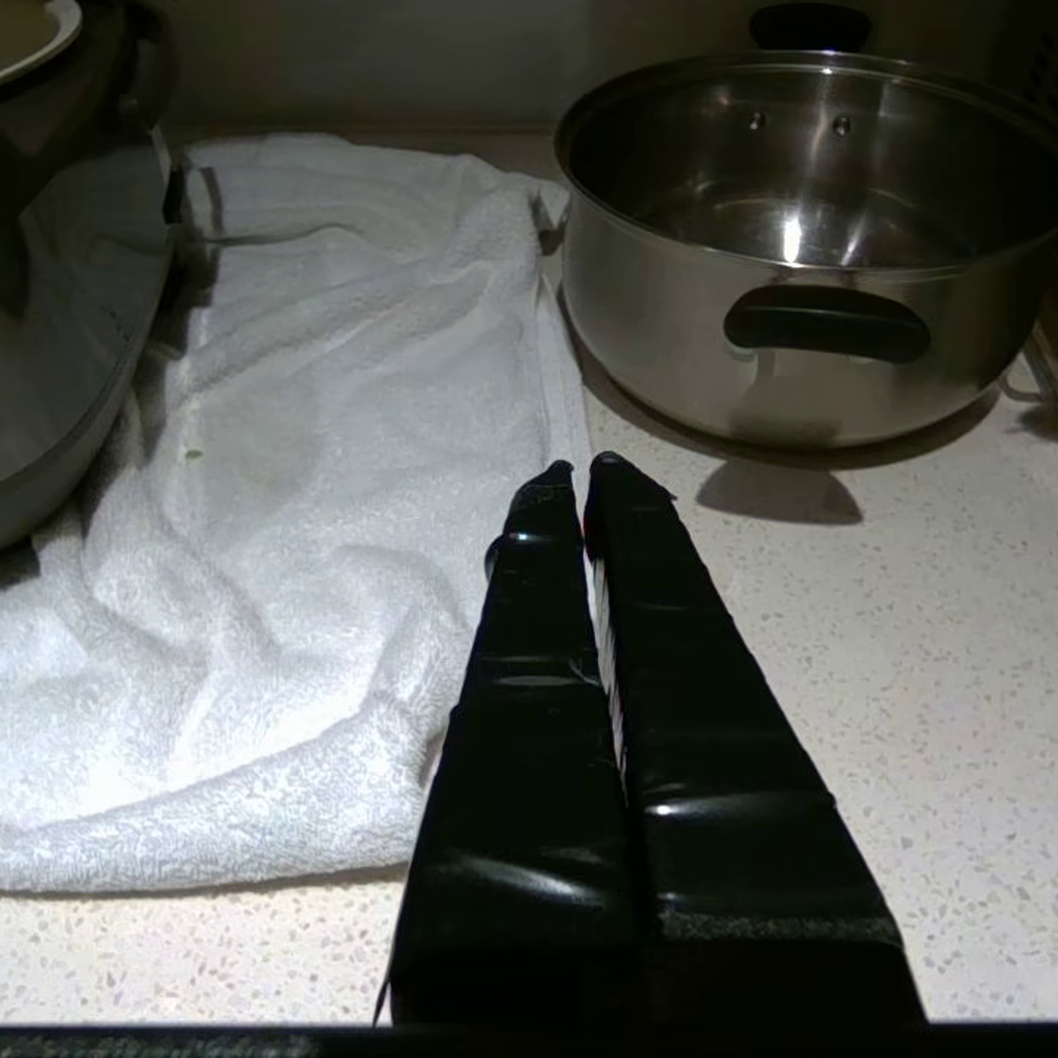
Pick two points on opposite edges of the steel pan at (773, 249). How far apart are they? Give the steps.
True size ≈ 21.8 cm
Edges: (565, 249), (1054, 249)
Apparent size = 1054 − 565 = 489 px
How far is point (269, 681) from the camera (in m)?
0.371
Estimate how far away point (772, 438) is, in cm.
45.5
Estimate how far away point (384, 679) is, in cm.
35.6
